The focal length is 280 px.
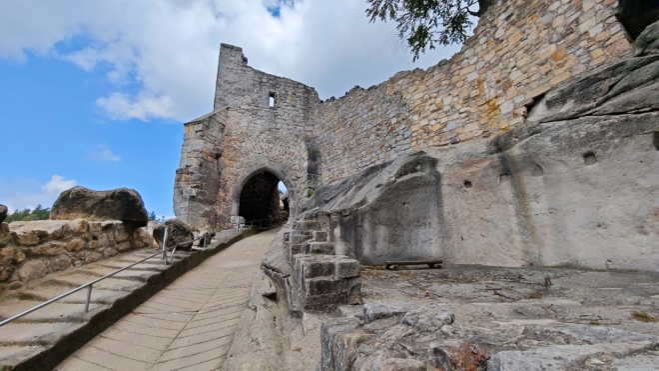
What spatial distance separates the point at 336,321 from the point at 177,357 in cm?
146

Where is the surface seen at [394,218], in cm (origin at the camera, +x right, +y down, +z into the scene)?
(101, 51, 434)

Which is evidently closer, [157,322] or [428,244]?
[157,322]

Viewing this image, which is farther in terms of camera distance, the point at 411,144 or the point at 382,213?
the point at 411,144

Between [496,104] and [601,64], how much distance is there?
1.49m

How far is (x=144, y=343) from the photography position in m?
2.45

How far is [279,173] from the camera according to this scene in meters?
12.7

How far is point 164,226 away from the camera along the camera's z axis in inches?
205

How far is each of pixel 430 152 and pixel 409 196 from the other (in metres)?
1.18

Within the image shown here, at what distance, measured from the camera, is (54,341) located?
2.14m

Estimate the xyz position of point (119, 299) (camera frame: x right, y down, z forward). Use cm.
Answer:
(-220, 119, 294)

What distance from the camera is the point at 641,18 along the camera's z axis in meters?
3.52

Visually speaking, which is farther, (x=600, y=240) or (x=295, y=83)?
(x=295, y=83)

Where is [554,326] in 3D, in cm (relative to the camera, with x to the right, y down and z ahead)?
(103, 64, 128)

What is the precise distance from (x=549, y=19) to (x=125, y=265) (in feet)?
24.3

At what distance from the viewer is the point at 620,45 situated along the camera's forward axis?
3.54 m

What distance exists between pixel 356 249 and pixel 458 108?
3.71m

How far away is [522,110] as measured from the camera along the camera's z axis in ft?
14.9

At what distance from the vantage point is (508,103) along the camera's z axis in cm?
487

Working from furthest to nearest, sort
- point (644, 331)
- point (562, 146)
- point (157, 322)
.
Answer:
point (562, 146) > point (157, 322) > point (644, 331)

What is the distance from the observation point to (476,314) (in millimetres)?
1717

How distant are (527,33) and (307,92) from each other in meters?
10.4

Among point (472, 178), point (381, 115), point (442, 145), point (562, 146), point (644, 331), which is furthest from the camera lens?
point (381, 115)
